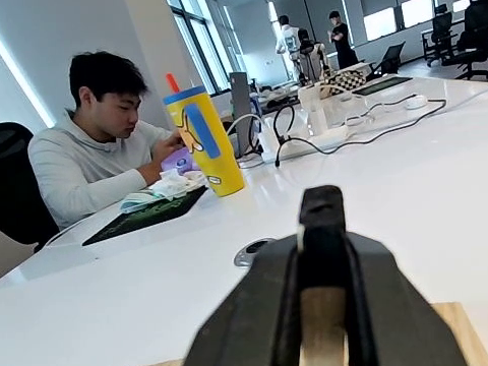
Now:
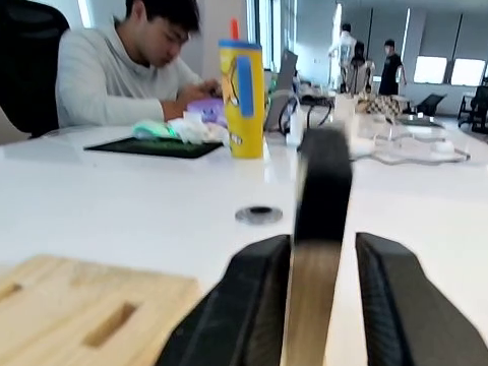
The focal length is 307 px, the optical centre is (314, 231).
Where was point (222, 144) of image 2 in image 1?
[205, 188]
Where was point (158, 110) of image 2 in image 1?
[138, 178]
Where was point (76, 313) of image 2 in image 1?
out of view
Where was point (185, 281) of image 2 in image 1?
hidden
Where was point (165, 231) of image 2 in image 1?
[174, 304]
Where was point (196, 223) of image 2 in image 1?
[200, 283]
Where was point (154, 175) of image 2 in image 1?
[151, 247]
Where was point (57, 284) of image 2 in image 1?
out of view
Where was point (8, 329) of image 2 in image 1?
out of view
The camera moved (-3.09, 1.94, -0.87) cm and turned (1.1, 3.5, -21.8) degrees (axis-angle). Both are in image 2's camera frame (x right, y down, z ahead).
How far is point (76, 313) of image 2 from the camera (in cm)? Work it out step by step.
In image 1: out of view, so can't triangulate
Depth by eye ~ 17.7 cm
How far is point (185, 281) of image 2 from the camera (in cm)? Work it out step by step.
In image 1: hidden, so can't triangulate
Depth by eye ~ 21.2 cm
